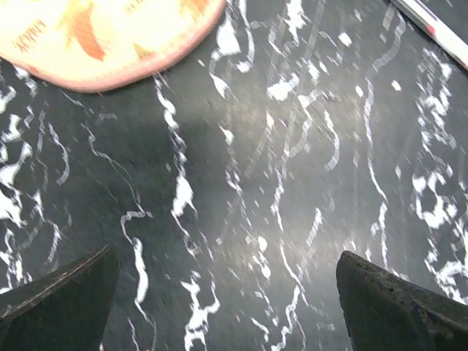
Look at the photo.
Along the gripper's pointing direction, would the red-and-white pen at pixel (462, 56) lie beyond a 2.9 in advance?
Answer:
yes
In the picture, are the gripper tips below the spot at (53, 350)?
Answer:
no
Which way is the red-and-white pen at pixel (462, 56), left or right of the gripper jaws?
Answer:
right
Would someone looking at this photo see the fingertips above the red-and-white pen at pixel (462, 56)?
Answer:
no
